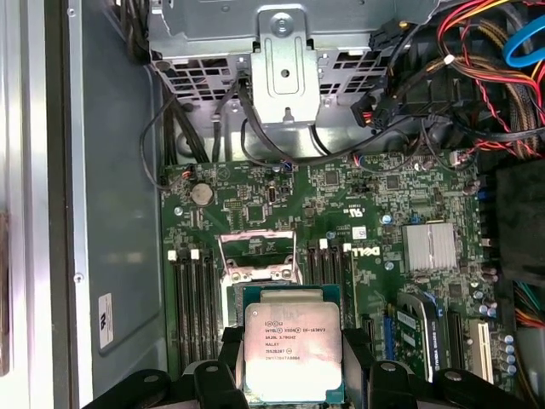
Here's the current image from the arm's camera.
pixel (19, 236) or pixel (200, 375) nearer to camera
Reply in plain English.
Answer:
Pixel (200, 375) is closest.
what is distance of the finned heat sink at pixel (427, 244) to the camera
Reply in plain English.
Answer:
Estimated at 12.2in.
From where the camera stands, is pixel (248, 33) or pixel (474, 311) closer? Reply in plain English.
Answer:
That's pixel (248, 33).
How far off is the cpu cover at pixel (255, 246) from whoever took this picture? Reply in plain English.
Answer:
Roughly 12.4in.
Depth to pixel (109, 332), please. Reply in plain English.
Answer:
The camera is 8.1in from pixel (109, 332).
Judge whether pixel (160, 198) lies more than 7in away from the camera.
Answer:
Yes.
